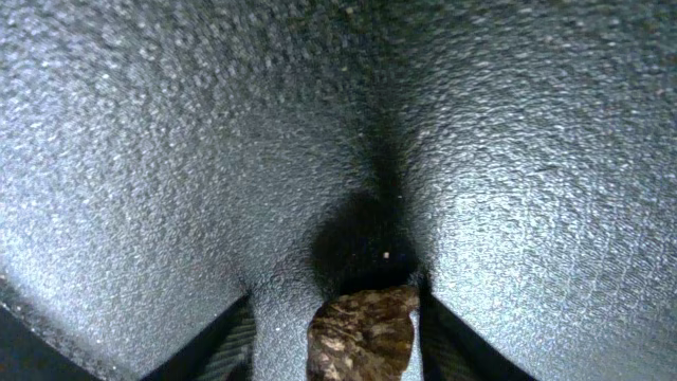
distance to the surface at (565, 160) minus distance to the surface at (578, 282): -0.022 meters.
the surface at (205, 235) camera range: 0.086 meters.
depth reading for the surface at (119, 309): 0.106 meters.
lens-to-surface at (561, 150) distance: 0.070 meters.
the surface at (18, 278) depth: 0.098 meters.
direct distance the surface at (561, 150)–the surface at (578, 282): 0.046 meters.
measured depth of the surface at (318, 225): 0.084 meters.
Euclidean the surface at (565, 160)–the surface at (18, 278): 0.146 meters.
